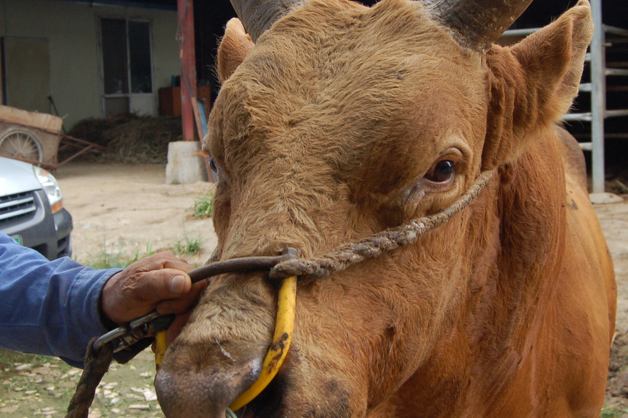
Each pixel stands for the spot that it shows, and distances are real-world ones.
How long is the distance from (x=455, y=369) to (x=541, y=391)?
0.64m

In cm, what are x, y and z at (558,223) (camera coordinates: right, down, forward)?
(82, 5, 241)

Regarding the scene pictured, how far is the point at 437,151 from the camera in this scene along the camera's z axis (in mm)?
1737

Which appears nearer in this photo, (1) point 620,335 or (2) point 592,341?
(2) point 592,341

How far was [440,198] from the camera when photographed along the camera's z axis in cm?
178

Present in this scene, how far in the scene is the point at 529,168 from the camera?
89.1 inches

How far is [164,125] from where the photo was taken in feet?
58.0

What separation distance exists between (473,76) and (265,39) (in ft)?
1.87

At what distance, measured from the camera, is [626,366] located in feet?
15.9

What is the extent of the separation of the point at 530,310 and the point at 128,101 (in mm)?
19119

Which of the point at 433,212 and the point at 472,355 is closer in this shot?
the point at 433,212

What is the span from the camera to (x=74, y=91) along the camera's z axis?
1914cm

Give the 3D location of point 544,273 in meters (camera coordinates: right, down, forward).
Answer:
(0.73, 0.20, 2.30)

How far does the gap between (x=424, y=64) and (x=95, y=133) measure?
56.3 feet

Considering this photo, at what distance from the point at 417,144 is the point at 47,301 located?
1014 millimetres

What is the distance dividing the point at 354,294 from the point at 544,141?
1.18 meters

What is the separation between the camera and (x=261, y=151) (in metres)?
1.67

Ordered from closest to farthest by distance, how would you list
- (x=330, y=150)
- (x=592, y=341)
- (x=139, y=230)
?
(x=330, y=150)
(x=592, y=341)
(x=139, y=230)

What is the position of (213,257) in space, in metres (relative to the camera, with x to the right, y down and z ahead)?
(-0.25, 0.12, 1.84)

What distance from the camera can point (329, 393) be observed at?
4.76ft

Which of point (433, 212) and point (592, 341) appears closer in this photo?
point (433, 212)

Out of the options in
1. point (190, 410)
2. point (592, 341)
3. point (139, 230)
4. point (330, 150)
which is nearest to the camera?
point (190, 410)

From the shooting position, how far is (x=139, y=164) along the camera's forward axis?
15.9 meters
